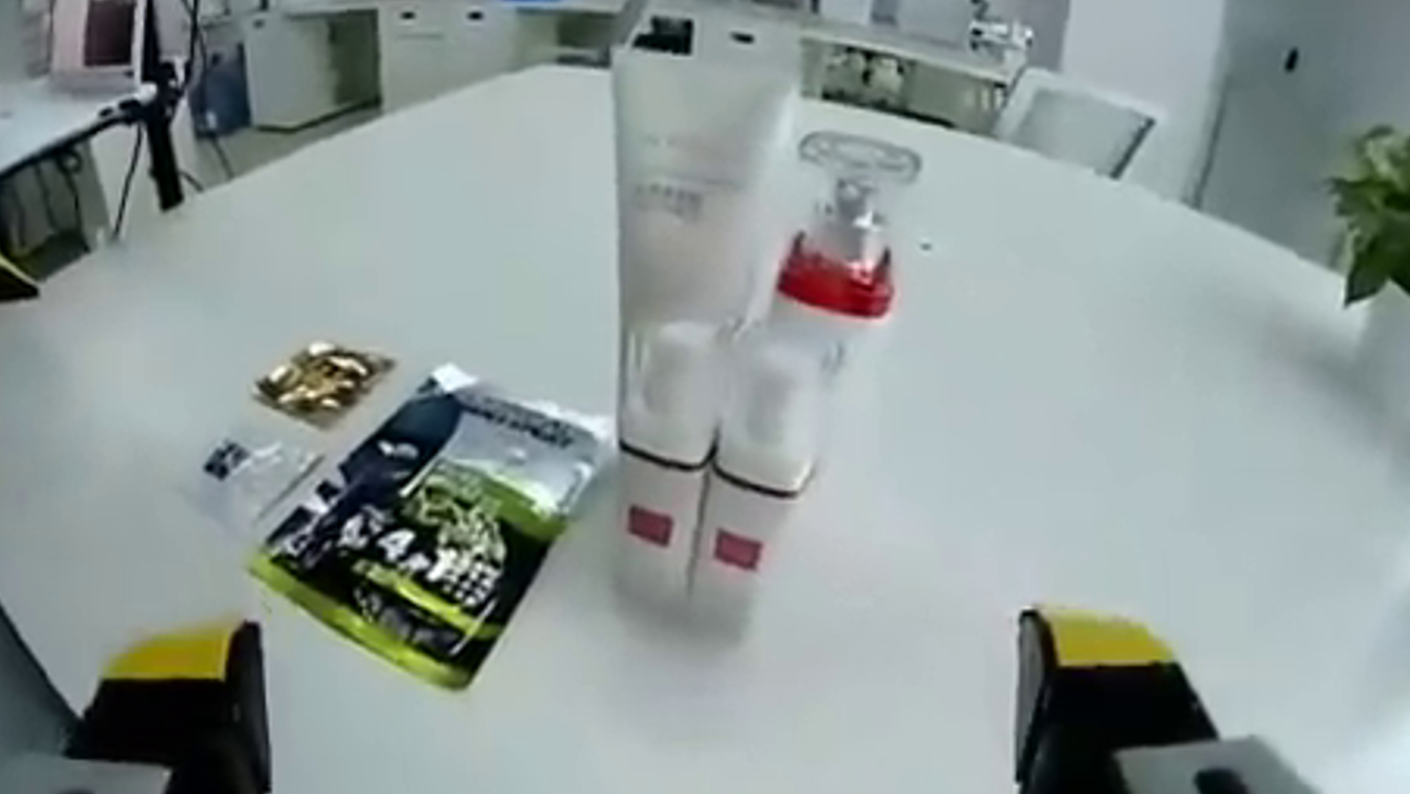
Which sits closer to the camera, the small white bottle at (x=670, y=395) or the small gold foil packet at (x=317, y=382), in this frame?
small white bottle
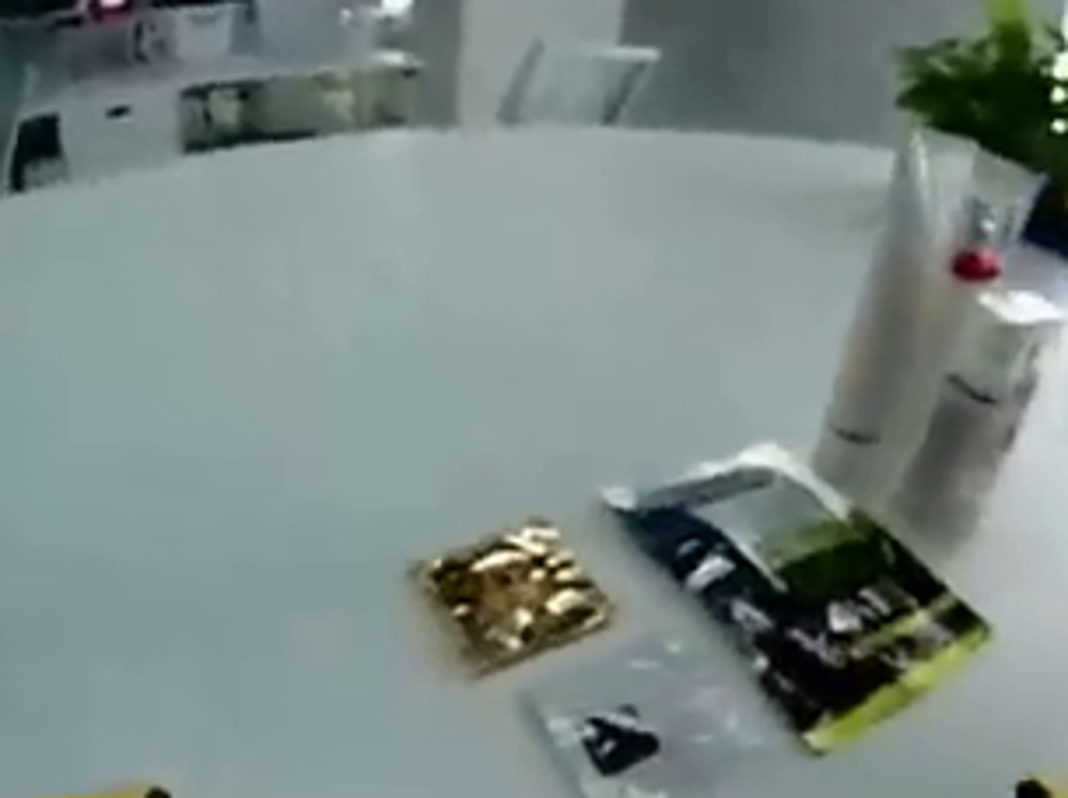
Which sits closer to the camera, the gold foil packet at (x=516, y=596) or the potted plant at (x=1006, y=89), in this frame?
gold foil packet
